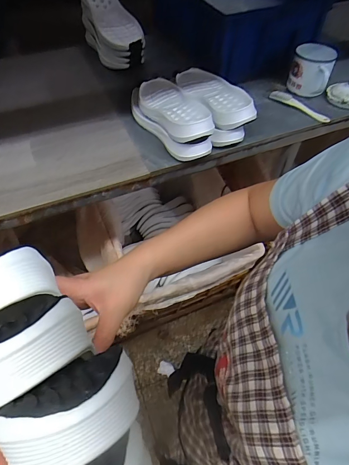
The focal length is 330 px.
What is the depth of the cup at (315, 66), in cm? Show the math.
Opposite edges: (319, 43), (303, 97)
Physical span ≈ 14.2 cm
Span in the image = √((319 − 303)² + (97 − 43)²) = 56 px
Distance from the camera = focal length × physical span / span in the image = 330 × 14.2 / 56 = 83.7 cm
